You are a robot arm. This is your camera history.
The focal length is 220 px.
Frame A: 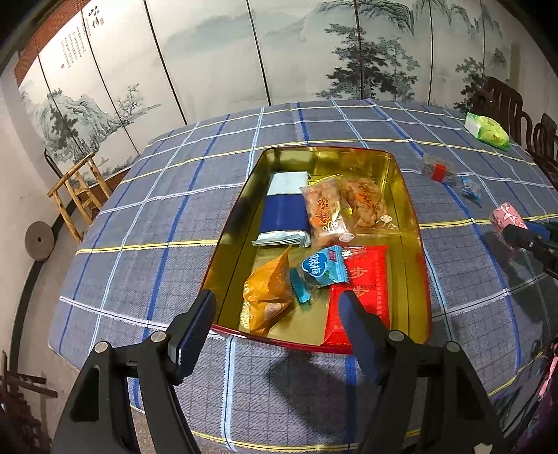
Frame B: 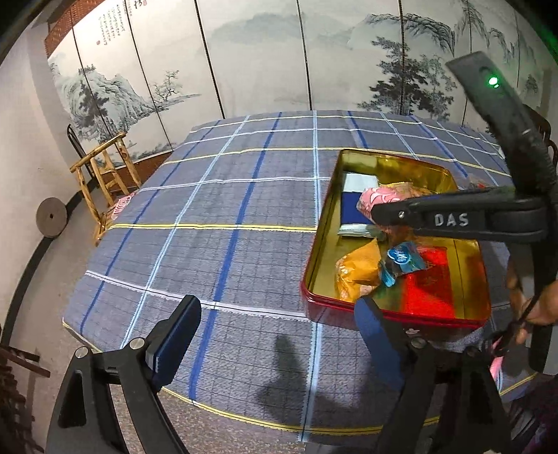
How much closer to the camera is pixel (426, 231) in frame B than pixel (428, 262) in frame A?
9.1 cm
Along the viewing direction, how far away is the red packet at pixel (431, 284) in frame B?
17.4 cm
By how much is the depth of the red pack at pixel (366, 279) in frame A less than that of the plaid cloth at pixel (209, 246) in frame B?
9.1 cm
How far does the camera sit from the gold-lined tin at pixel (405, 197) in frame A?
19.4 cm
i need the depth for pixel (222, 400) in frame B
14.1 cm
